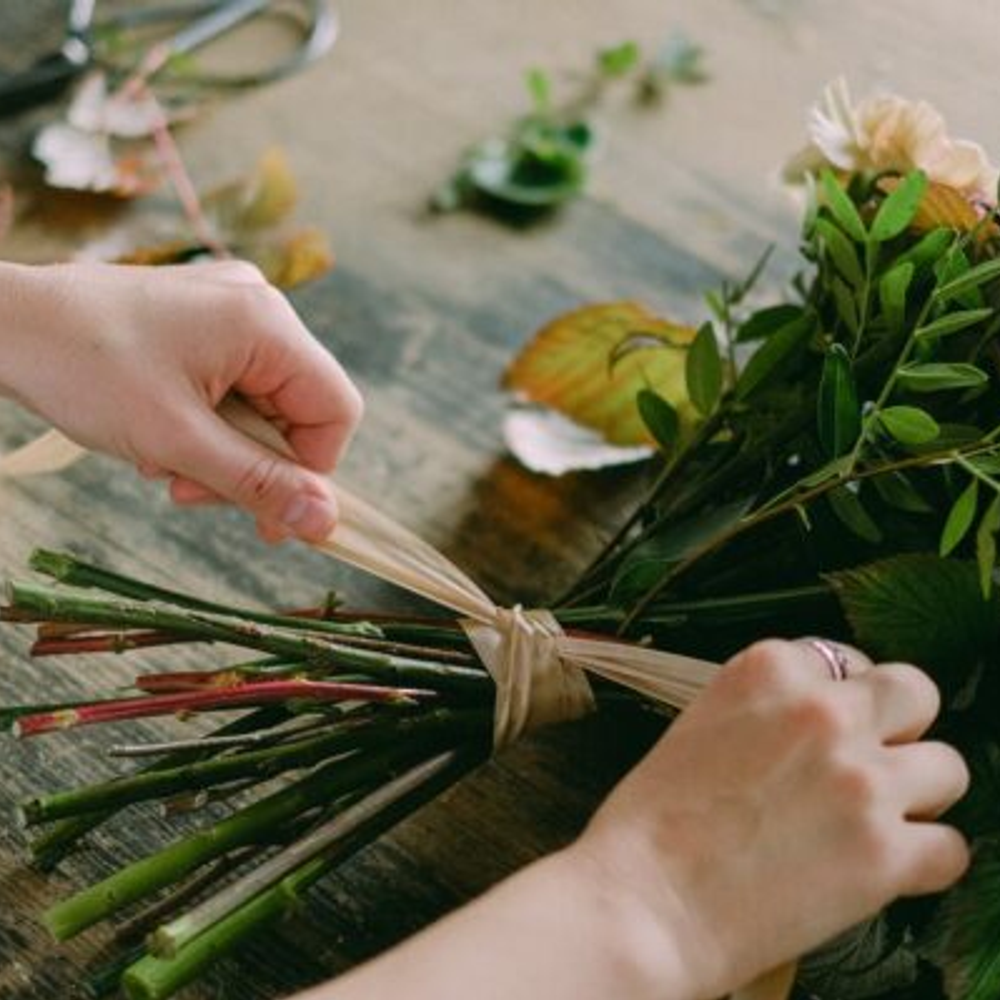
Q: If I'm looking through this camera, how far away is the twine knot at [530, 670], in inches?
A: 29.8 in
